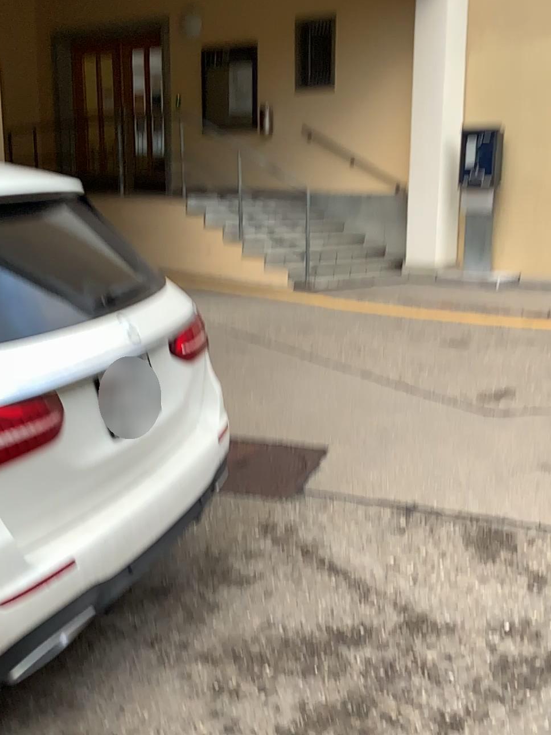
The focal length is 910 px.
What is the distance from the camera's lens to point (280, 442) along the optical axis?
4.43 meters

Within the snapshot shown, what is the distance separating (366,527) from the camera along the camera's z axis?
3.54 metres

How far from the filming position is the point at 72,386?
7.48 ft

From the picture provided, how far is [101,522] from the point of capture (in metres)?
2.29

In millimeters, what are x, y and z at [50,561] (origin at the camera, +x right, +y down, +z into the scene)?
(-510, 441, 2071)

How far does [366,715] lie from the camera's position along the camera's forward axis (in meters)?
2.37

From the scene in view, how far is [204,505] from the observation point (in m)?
3.56

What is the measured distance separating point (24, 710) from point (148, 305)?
1.15 m

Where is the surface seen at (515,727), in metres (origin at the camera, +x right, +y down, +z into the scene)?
(0.63, 0.94, 2.31)

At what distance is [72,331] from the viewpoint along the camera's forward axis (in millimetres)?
2326

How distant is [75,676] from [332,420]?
91.7 inches

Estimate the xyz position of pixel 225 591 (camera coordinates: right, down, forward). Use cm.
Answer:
(-17, 76, 307)

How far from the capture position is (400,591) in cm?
304

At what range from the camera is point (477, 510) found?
3.71m
